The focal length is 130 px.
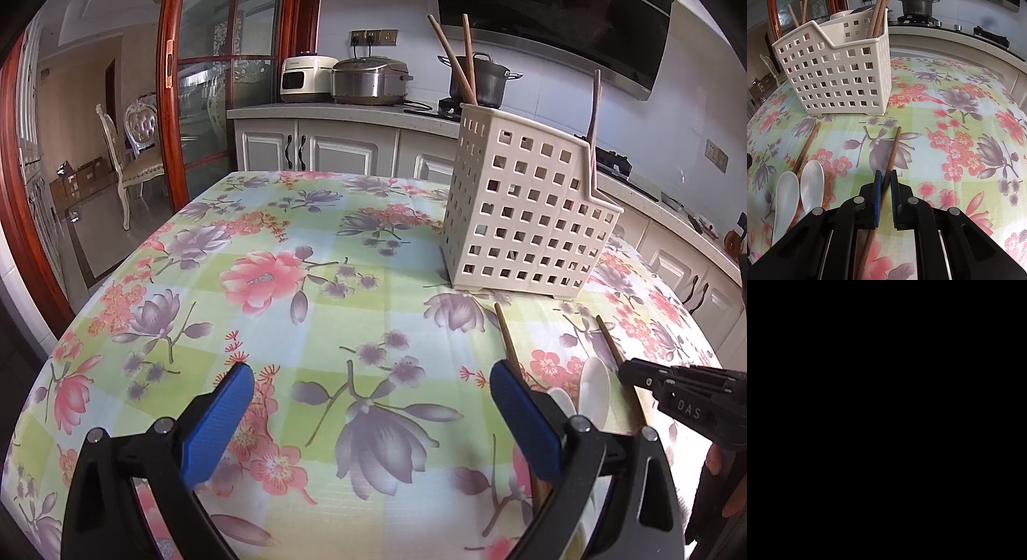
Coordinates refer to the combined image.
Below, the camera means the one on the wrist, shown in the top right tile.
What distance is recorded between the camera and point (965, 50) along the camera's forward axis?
387 mm

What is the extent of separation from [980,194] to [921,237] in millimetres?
105

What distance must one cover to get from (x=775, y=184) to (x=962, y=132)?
0.27 m

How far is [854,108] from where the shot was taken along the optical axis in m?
0.18

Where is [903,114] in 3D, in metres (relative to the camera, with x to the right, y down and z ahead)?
(0.023, -0.036, 0.189)

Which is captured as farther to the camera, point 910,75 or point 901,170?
point 910,75

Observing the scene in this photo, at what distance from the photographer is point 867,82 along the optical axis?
0.482ft

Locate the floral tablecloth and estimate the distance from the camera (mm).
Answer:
(960, 133), 161 mm

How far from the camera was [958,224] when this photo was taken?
53 millimetres

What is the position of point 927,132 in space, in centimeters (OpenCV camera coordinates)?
(5.2, -1.0, 16.7)

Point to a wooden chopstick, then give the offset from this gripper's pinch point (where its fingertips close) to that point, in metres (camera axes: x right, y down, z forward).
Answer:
[893, 148], offset (0.008, -0.029, 0.023)

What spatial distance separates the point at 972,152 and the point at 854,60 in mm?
176

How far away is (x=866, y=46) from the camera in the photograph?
10.9cm

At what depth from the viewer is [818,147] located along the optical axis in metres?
0.17

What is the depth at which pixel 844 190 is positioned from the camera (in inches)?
5.02

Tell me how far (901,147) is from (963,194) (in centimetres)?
8.9

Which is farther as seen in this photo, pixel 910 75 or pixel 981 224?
pixel 910 75

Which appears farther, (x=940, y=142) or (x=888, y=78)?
(x=888, y=78)

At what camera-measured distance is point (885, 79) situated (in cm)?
16.4

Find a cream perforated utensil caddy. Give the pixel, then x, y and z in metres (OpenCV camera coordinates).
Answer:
(841, 72), at (-0.053, -0.080, 0.137)
